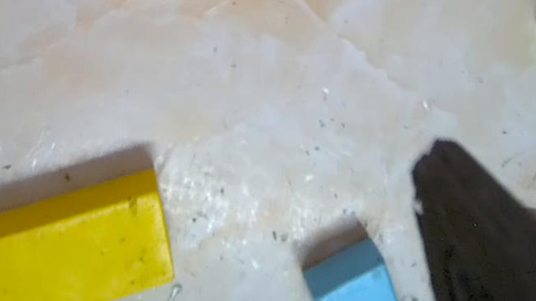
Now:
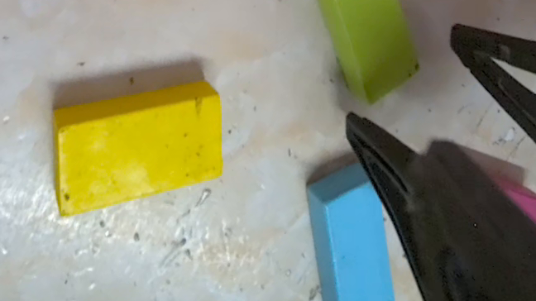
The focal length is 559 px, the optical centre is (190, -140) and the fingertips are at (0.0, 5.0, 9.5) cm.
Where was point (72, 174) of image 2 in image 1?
out of view
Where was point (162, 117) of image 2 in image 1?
[92, 224]
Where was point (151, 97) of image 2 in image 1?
[85, 197]
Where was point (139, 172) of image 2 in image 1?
[74, 285]
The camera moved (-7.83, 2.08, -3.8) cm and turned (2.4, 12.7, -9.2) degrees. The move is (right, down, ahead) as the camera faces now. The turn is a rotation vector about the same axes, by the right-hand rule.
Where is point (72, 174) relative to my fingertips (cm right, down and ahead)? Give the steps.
In image 1: out of view, so can't triangulate
Depth by eye: about 19.0 cm
Right of the camera: about -4.0 cm
Down from the camera: about 10.0 cm
From the fingertips = (right, down, depth) - fingertips = (-4.0, 10.0, 19.0) - (0.0, 5.0, 9.5) = (-4.0, 5.0, 9.5) cm
Between the fingers? no
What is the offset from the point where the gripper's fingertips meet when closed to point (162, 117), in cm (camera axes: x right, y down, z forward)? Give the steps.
In image 1: (92, 224)
Lens distortion: small
Without the rotation = (92, 224) rotated by (-2.4, -12.7, 9.2) degrees = (-116, 257)
Shift in x = -116 - 162 = -278 px
Pixels from centre = -116 - 190 = -306 px
Depth = (focal length * move right - pixels from centre * move ahead) / shift = (559 * (-7.83) - (-306) * (-3.8)) / (-278) = (-4376.97 - 1162.8) / (-278) = -5539.77 / (-278) = 19.9 cm
Right of the camera: about -1.0 cm
Down from the camera: about 8.6 cm
From the fingertips = (right, down, depth) - fingertips = (-1.0, 8.6, 19.9) - (0.0, 5.0, 9.5) = (-1.0, 3.6, 10.4) cm
Between the fingers? no
